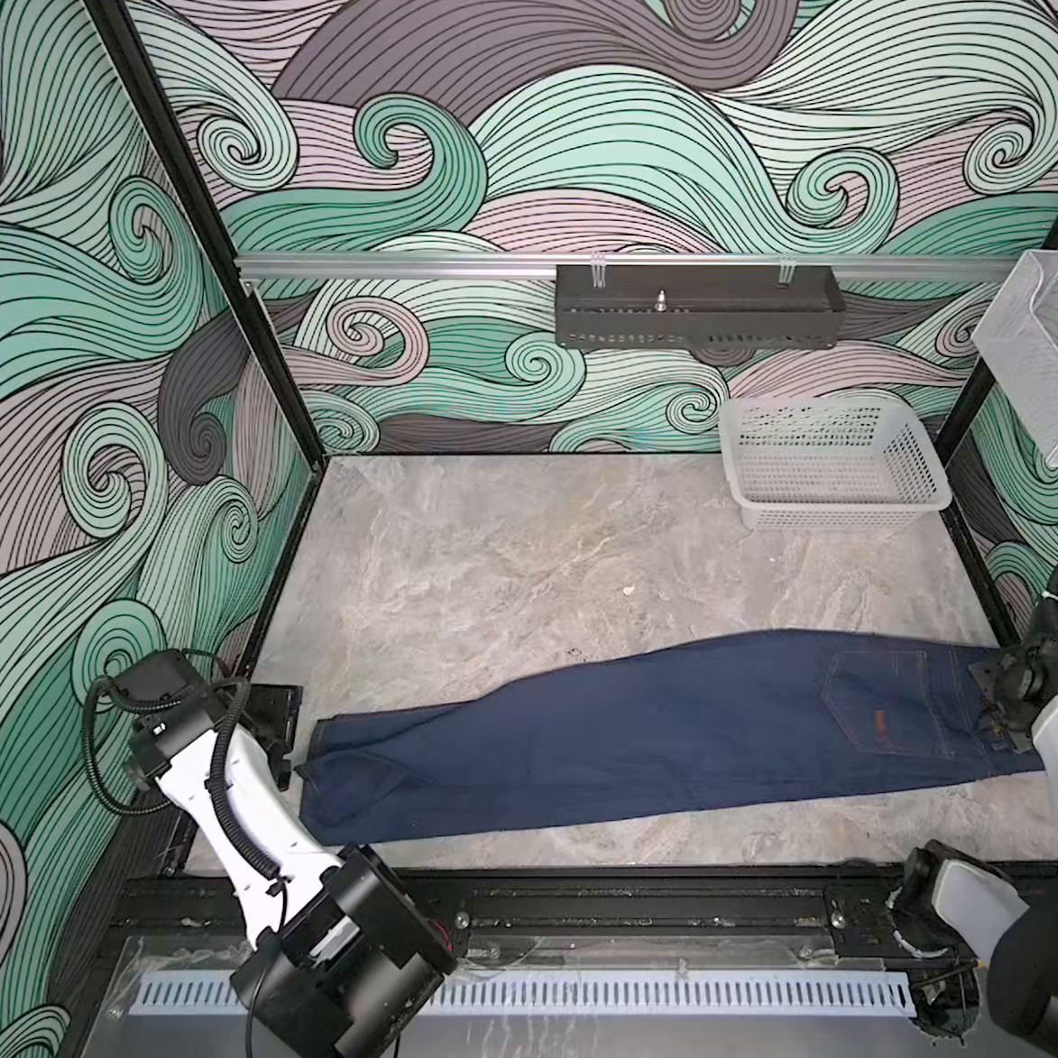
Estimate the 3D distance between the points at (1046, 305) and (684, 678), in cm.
76.4
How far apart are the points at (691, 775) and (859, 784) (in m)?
0.22
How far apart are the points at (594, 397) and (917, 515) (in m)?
0.59
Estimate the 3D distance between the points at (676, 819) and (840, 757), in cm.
23.7
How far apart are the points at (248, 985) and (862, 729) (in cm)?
74.8
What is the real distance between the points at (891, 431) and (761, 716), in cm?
61.4
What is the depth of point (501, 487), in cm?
120.8
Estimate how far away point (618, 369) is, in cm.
115.1
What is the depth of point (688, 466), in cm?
124.4
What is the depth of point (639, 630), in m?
1.01
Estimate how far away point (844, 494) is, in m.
1.18
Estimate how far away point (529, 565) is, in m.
1.09
